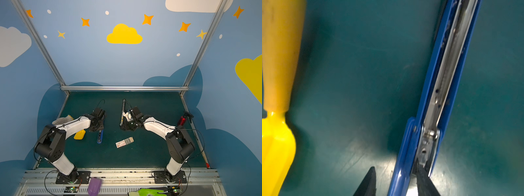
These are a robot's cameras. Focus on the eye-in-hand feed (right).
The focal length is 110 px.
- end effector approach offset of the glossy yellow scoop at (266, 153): 21 millimetres.
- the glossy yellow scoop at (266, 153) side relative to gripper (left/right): Left.
